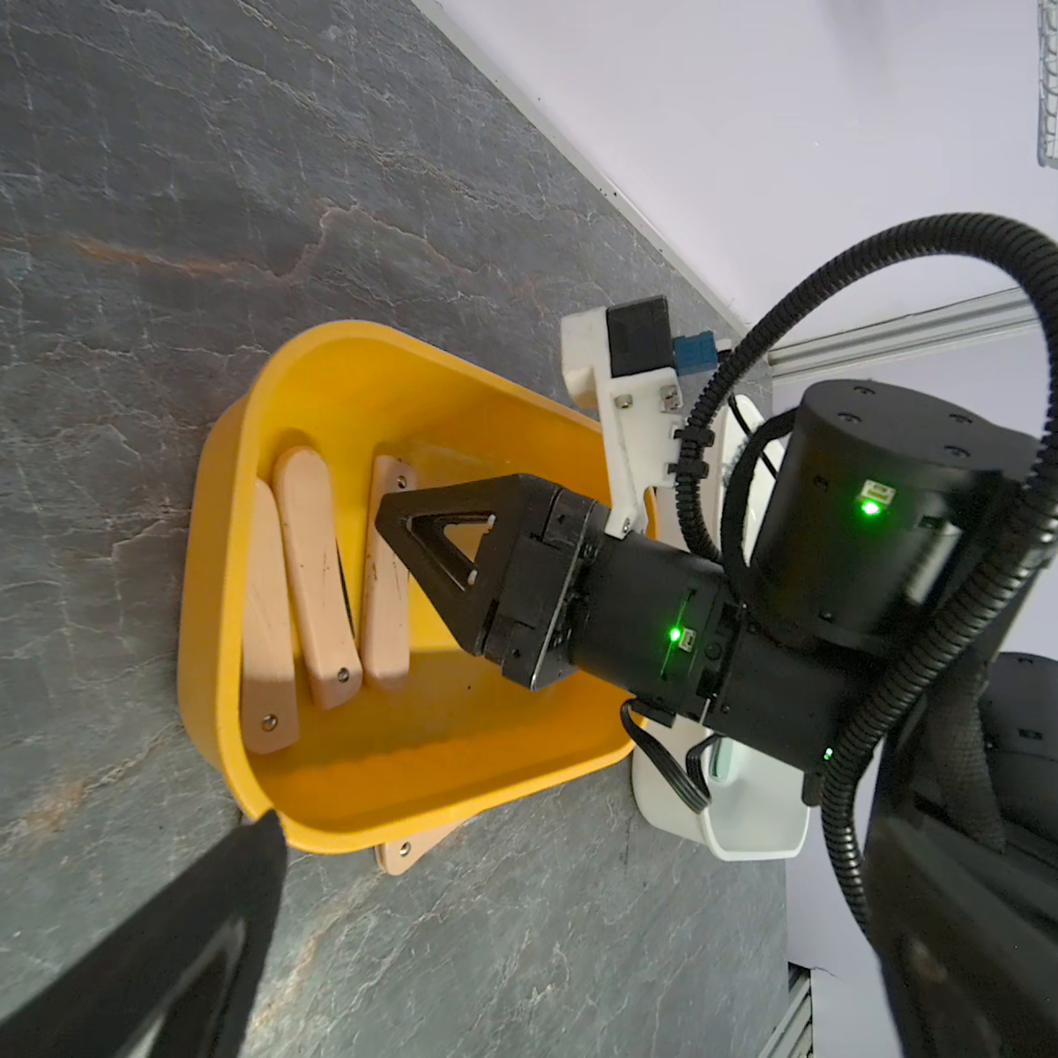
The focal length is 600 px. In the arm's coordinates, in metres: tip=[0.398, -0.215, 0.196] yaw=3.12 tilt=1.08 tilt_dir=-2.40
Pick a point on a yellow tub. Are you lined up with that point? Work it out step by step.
Yellow tub: at (403, 762)
Where the gripper would land if lowered straight down: (226, 771)
Gap right in the image ≈ 0.090 m
Gap up in the image ≈ -0.015 m
Image right, in the arm's axes = (cos(yaw), sin(yaw)) = (cos(3.12), sin(3.12)) = (-1.000, 0.022)
Image up, in the arm's axes = (-sin(yaw), cos(yaw)) = (-0.022, -1.000)
Move = gap right × image right + gap up × image up = 0.090 × (-1.000, 0.022) + (-0.015) × (-0.022, -1.000) = (-0.090, 0.017) m
Target = tip + move = (0.398, -0.215) + (-0.090, 0.017) = (0.308, -0.198) m
Length of the move = √((-0.090)² + 0.017²) = 0.092 m
Lined up (within 0.02 m)? 0.092 ≥ 0.02, so no
